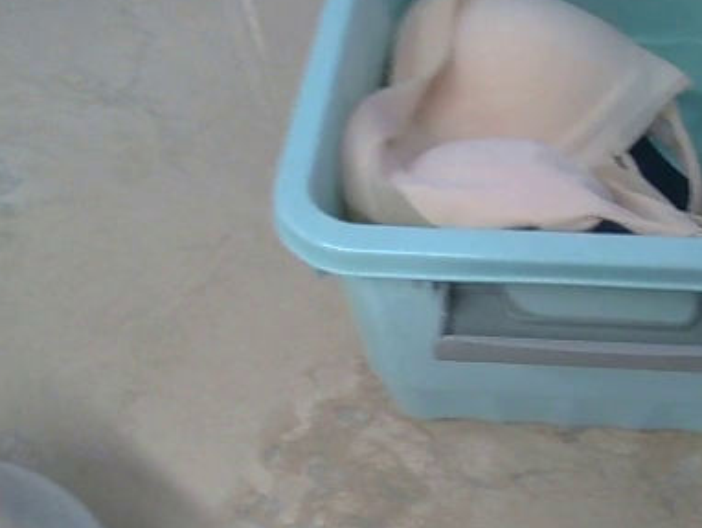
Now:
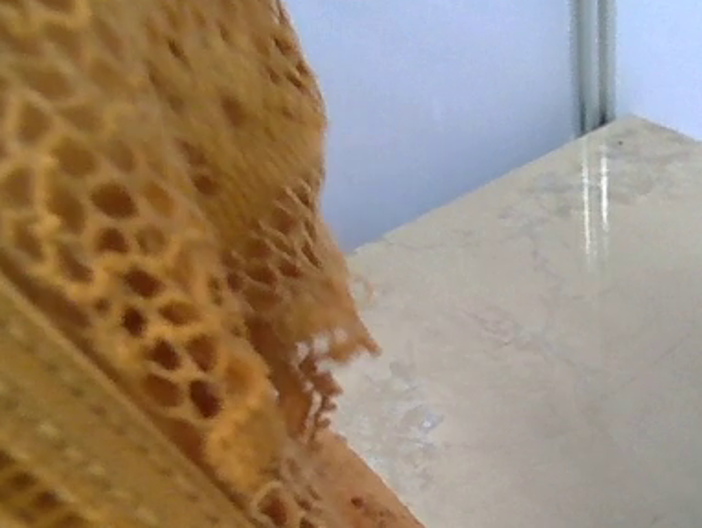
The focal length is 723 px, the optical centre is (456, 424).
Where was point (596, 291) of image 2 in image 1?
[184, 43]
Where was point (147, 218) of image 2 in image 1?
out of view
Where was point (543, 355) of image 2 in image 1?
[127, 110]
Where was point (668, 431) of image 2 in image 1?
[241, 163]
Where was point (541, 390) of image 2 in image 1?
[123, 142]
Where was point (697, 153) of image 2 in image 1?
out of view
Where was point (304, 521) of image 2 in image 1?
moved
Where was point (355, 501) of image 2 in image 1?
moved
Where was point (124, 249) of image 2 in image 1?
out of view
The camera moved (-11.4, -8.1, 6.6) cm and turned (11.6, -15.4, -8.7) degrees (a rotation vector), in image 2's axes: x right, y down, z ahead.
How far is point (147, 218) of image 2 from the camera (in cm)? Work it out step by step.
Match in image 1: out of view, so can't triangulate
Estimated depth ≈ 6.0 cm
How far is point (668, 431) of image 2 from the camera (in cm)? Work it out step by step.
Match in image 1: (241, 163)
Lens distortion: small
With the camera's turn undone = (241, 163) rotated by (-11.6, 15.4, 8.7) degrees = (474, 313)
Shift in x = 474 - 668 = -194 px
Pixels from centre = 474 - 456 = 18 px
Depth = (focal length * move right - pixels from centre * move ahead) / shift = (723 * (-11.4) - 18 * 6.6) / (-194) = (-8242.2 - 118.8) / (-194) = -8361 / (-194) = 43.1 cm
